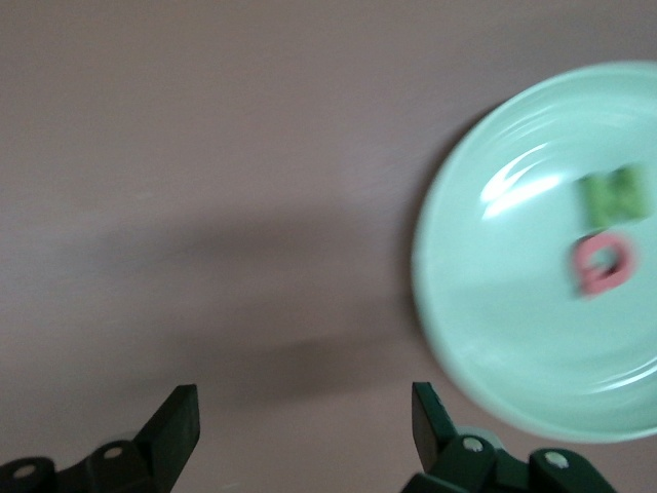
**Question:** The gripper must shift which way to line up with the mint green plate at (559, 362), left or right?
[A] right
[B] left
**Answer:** A

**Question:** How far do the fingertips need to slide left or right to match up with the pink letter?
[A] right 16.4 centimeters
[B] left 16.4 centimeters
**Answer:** A

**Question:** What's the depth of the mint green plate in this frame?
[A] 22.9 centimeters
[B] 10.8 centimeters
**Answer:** A

